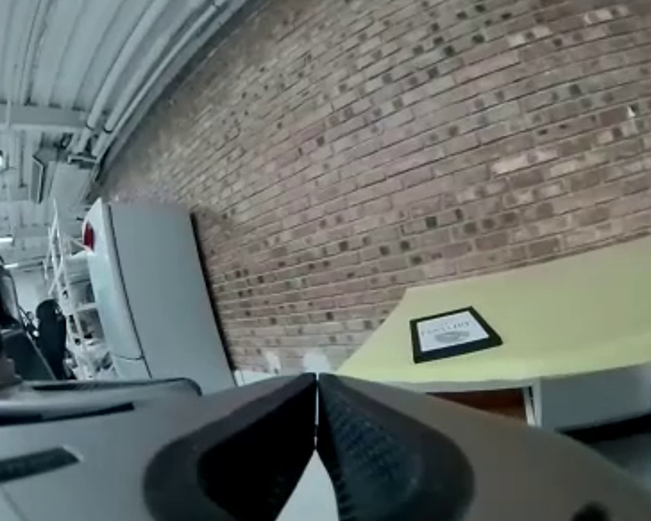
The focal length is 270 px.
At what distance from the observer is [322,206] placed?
1.172m

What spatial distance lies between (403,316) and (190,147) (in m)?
1.702

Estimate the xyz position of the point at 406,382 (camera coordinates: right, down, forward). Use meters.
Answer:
(0.133, 0.200, 0.418)

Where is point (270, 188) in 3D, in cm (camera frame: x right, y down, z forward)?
(-27.2, -35.7, 130.8)

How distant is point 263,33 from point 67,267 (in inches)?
95.70

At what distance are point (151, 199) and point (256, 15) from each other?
5.337 feet

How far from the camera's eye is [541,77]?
25.89 inches

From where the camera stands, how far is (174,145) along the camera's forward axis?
172.3 cm

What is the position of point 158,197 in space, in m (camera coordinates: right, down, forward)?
(-1.346, -0.494, 1.930)

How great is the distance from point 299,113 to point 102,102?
69.38 inches

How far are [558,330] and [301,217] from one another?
105.4cm

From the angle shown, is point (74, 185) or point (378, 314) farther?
point (74, 185)

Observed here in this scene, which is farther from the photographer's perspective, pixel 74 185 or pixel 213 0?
pixel 74 185

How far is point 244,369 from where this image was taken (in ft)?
5.419

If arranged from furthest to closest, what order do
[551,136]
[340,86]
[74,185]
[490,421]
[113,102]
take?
[74,185]
[113,102]
[340,86]
[551,136]
[490,421]

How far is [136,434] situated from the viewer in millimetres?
54

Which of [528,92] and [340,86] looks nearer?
[528,92]

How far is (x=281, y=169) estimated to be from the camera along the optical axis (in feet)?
4.111

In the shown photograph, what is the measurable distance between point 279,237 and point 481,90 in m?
1.061

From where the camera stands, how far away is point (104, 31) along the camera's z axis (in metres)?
1.250

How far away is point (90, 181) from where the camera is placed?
104.39 inches

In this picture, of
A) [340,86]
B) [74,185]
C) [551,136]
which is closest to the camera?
[551,136]

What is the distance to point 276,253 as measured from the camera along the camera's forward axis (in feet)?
4.443
